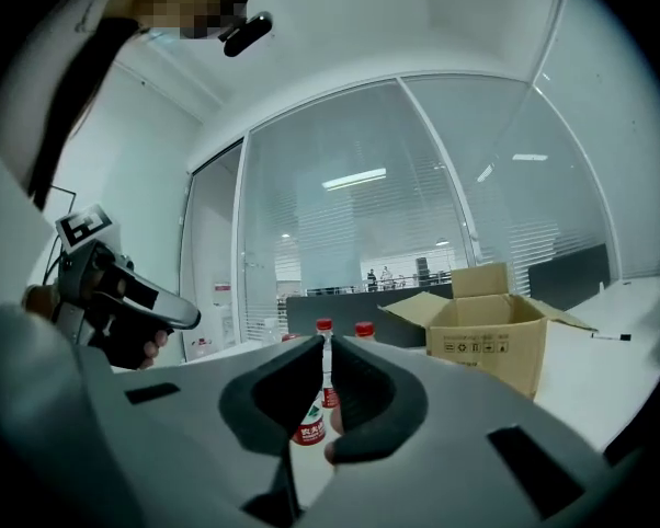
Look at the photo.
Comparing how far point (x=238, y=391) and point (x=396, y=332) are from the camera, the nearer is point (x=238, y=391).
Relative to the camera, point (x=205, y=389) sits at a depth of 0.039 metres.
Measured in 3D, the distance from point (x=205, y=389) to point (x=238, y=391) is 0.012 metres.
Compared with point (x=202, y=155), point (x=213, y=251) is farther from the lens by 0.635 metres.
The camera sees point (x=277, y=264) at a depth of 0.905 metres.
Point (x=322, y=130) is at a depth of 0.865 metres.
